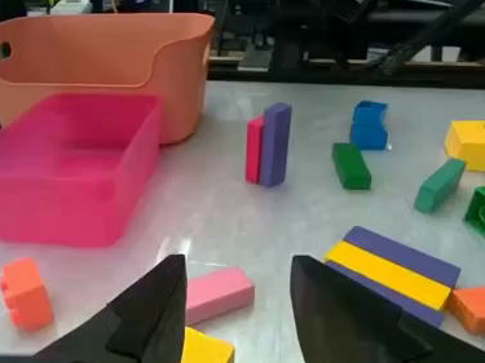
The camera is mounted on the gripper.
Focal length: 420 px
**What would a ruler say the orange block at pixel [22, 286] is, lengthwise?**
approx. 1.7 in

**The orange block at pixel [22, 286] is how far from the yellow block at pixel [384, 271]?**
approx. 9.1 in

